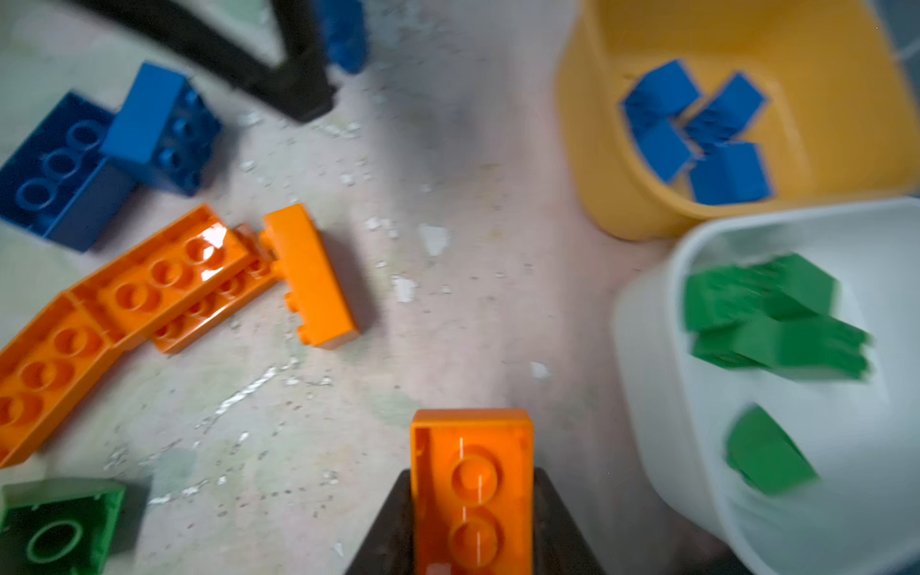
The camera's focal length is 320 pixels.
Suppose two grippers wait at opposite side edges of the image. Which one, right or left, has the longer reach to the orange brick @ (148,286)?
[A] left [B] right
Answer: [B]
Which way, left or right, should the robot turn its wrist to bring the orange brick @ (148,286) to the middle of the picture?
[A] left [B] right
Answer: [A]
Would the orange lego @ (471,446) lead if the orange brick @ (148,286) and the orange lego @ (471,446) got reeled in toward the camera together?
[A] no [B] yes
Answer: [B]
Cropping slivers off the image's lower edge, which object is lost sooner, the orange lego @ (471,446) or the orange brick @ (148,286)?
[A] the orange brick [B] the orange lego
Answer: [B]
